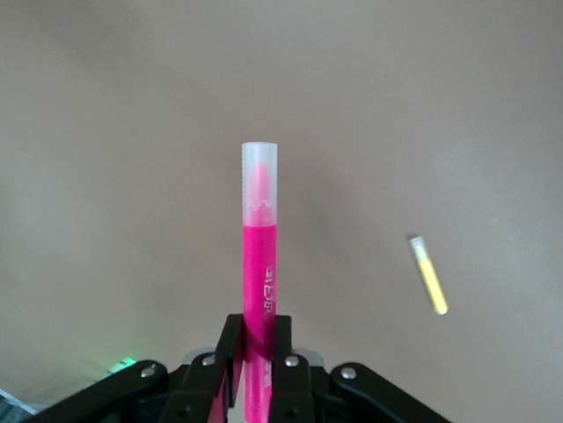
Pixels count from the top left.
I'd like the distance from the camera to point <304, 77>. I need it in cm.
Its depth is about 39 centimeters.

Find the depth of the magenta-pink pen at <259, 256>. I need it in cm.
Somewhere near 14 centimeters.

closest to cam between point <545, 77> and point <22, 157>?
Looks like point <545, 77>.

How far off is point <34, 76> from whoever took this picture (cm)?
Point <34, 76> sits about 40 centimeters away.

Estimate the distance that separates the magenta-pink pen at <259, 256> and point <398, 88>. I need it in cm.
approx 32 centimeters

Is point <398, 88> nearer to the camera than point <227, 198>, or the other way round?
That's point <398, 88>.

